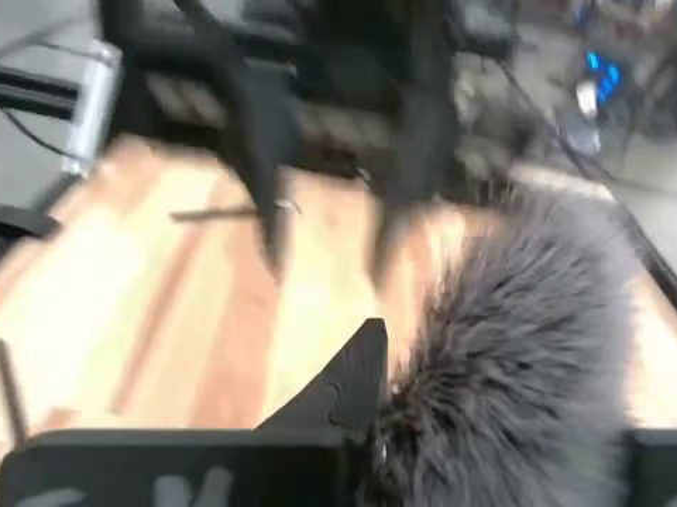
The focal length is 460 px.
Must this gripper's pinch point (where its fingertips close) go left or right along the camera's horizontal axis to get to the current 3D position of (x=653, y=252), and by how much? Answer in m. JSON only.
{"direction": "right", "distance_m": 0.428}

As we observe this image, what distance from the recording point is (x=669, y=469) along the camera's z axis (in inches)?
1.36

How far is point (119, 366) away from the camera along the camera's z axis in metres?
0.34

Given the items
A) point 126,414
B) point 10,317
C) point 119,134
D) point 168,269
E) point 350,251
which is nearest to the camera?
point 126,414

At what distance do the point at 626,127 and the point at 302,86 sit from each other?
3586 mm

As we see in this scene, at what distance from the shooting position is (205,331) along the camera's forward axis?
38.4 cm

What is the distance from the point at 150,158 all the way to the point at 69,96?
14.4 cm

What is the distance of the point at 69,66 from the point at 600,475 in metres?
3.14

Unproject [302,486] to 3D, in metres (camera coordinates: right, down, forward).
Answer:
(-0.003, 0.019, 0.037)

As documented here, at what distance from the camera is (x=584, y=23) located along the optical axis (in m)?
3.97

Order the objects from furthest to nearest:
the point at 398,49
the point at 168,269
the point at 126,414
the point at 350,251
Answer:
the point at 350,251, the point at 168,269, the point at 126,414, the point at 398,49

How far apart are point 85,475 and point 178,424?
31.1cm

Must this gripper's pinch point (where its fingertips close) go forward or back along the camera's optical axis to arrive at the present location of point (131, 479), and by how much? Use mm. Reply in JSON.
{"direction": "back", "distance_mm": 70}

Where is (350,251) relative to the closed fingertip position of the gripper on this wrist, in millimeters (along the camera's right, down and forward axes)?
(-3, -21, 397)

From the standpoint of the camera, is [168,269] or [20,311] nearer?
[20,311]

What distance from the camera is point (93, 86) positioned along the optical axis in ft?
1.70

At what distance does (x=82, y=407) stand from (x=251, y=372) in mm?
115

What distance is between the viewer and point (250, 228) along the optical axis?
0.50 m

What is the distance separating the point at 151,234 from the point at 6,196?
62.99 inches

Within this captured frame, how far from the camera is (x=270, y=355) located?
0.38 m

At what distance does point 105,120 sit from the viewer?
534mm

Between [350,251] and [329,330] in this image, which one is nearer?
[329,330]

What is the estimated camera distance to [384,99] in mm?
195

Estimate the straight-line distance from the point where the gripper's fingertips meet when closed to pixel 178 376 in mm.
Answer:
285

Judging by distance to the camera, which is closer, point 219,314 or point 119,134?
point 219,314

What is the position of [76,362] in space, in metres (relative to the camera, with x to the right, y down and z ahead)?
(-0.188, 0.079, 0.340)

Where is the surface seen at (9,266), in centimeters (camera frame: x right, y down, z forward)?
(-27.4, 1.1, 39.5)
